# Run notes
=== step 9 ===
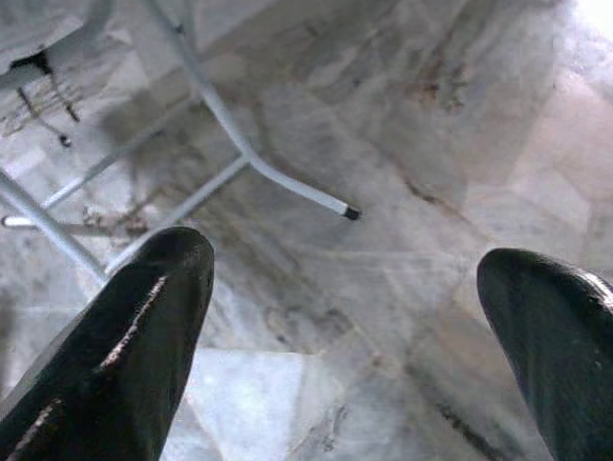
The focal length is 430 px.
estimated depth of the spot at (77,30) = 58 cm
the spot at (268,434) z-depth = 71 cm
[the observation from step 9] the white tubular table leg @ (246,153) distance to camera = 80 cm
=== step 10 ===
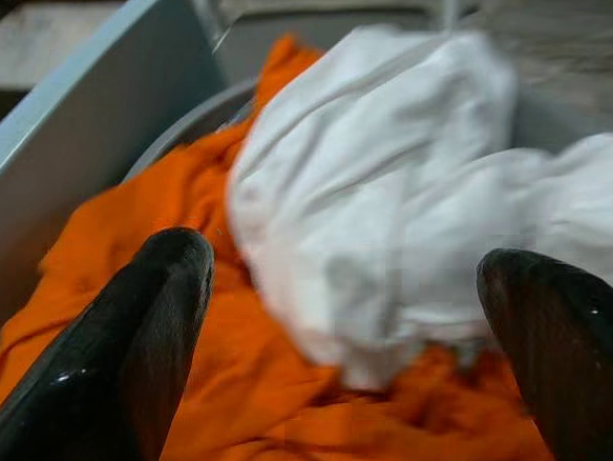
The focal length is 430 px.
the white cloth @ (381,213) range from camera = 21 cm
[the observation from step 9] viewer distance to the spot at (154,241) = 9 cm
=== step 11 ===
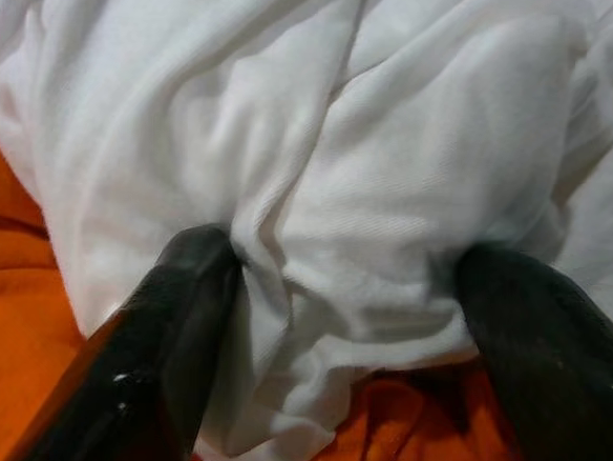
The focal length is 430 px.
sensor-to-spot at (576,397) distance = 6 cm
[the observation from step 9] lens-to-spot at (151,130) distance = 97 cm
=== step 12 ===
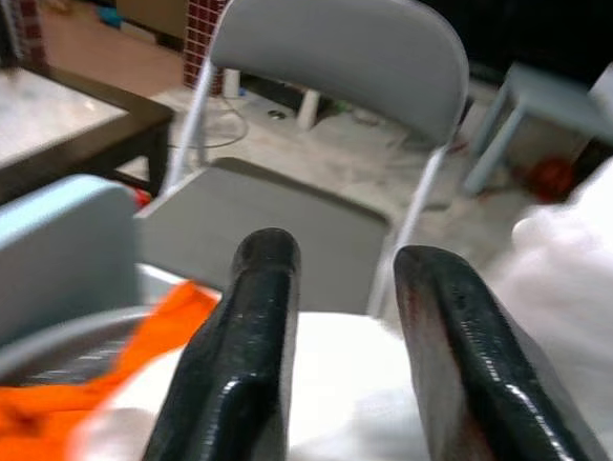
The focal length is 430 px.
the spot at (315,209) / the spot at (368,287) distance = 20 cm
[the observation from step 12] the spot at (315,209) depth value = 77 cm
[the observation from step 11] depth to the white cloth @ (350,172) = 9 cm
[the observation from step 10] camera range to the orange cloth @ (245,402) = 18 cm
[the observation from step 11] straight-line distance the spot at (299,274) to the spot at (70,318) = 8 cm
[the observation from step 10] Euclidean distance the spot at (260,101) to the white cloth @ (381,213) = 14 cm
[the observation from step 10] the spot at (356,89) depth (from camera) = 26 cm
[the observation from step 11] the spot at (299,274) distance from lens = 9 cm
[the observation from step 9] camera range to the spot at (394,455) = 66 cm
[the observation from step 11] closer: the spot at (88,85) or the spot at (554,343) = the spot at (554,343)
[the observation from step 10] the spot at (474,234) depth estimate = 19 cm
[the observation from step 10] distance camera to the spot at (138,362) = 6 cm
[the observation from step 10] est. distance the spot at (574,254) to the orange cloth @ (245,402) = 18 cm
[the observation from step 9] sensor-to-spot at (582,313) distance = 7 cm
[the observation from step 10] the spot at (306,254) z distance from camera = 22 cm
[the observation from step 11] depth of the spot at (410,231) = 9 cm
